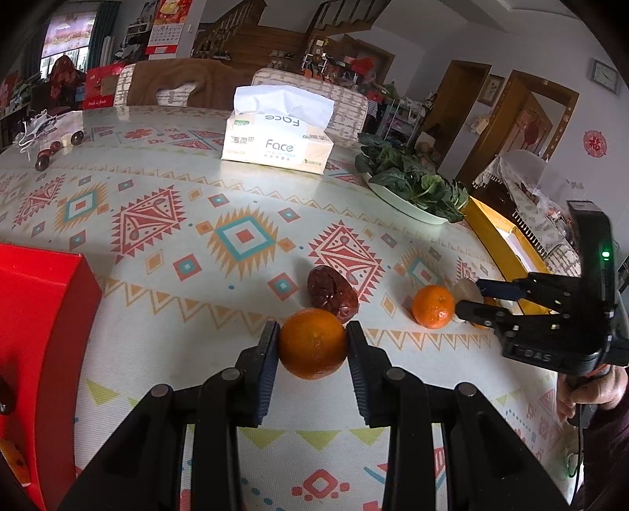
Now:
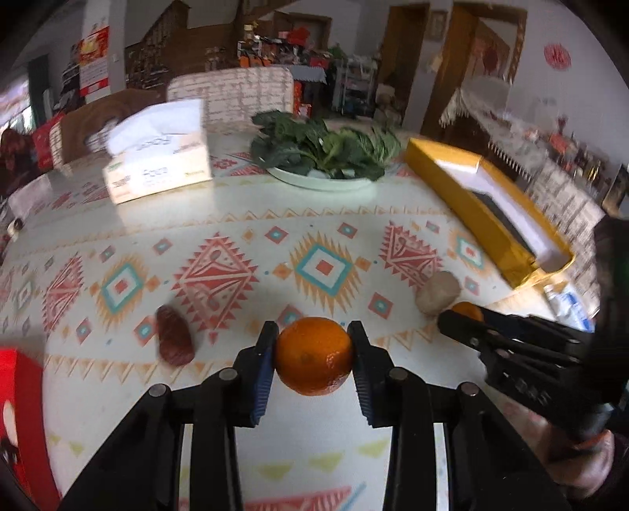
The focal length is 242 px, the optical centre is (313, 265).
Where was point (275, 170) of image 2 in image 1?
[380, 188]
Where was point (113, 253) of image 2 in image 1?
[227, 202]
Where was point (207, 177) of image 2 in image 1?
[320, 171]
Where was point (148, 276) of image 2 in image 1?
[278, 236]
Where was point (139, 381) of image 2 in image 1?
hidden
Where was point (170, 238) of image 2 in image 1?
[295, 210]
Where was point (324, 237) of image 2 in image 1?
[421, 253]
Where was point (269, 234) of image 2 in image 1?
[384, 238]
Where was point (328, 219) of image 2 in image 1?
[421, 241]
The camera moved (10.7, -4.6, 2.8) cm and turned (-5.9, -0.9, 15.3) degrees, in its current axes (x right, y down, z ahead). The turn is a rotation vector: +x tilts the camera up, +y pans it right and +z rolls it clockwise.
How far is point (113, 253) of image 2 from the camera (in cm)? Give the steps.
In image 1: (227, 202)
Lens distortion: too large to triangulate
Depth ~ 18.0 cm
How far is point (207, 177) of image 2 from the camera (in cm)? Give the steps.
In image 1: (320, 171)
Lens distortion: too large to triangulate
Depth ~ 26.2 cm
